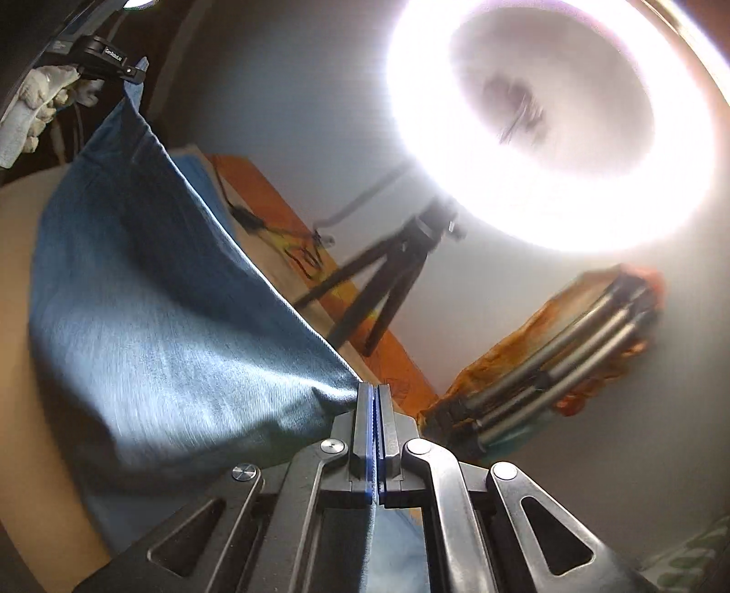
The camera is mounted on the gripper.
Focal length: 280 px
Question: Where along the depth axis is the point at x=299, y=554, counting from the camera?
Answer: roughly 1.5 in

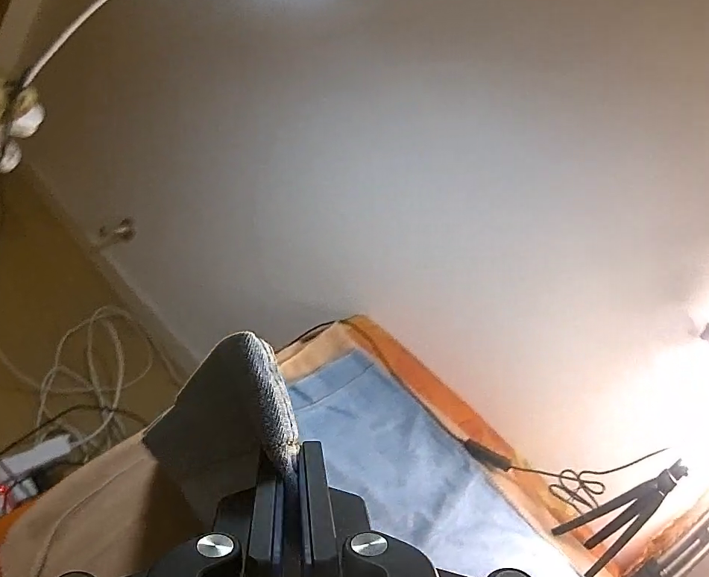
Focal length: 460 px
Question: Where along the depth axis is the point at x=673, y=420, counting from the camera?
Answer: roughly 20.2 in

